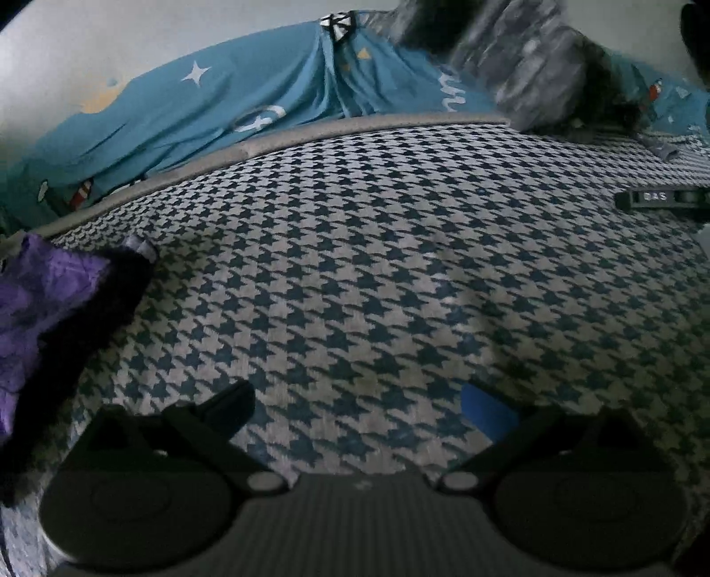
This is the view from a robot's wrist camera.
The teal sheet at column 177, row 116 appears at a camera distance of 14.1 in.
The spot at pixel column 116, row 350 and the teal sheet at column 177, row 116 are 13.7 in apart.
The spot at pixel column 219, row 237 appears at a camera distance of 11.0 in.
The distance from the camera to the spot at pixel column 116, row 350 is 8.1 in.
